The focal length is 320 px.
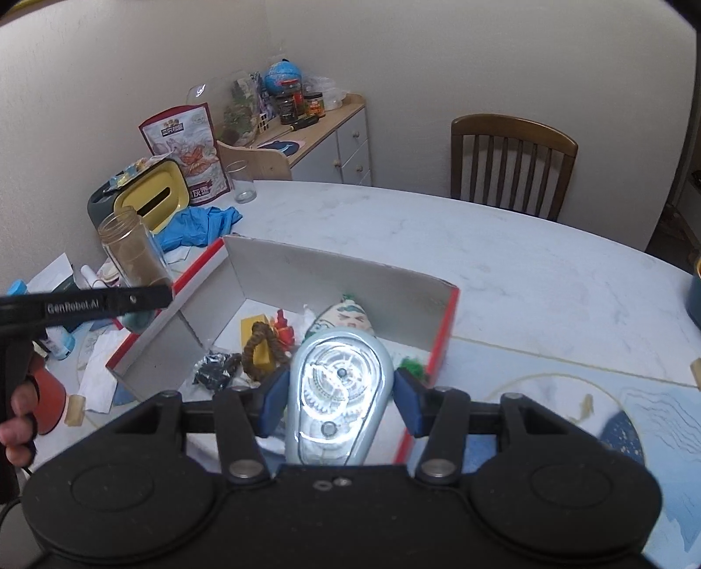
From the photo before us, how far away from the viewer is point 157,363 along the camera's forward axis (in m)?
0.31

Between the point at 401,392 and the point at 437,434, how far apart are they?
5.2cm

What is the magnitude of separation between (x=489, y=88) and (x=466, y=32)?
0.698ft

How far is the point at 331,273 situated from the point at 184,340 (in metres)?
0.19

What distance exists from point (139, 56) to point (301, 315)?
0.78m

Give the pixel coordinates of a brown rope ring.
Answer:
(258, 350)

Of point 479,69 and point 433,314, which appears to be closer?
point 433,314

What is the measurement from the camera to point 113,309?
0.520 ft

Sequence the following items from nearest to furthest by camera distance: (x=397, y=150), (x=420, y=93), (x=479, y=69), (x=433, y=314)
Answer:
(x=433, y=314)
(x=479, y=69)
(x=420, y=93)
(x=397, y=150)

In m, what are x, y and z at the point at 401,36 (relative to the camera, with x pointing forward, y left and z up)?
(0.813, -0.194, 0.877)

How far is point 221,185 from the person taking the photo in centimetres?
66.6

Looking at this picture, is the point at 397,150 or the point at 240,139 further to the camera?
the point at 397,150

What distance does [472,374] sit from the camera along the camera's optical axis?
32.8 cm

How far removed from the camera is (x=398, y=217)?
0.54 metres

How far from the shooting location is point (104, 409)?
33.1 cm

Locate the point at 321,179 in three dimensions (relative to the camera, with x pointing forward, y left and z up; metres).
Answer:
(0.856, 0.059, 0.331)

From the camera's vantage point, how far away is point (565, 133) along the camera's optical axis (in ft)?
2.72

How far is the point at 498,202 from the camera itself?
1.08 metres
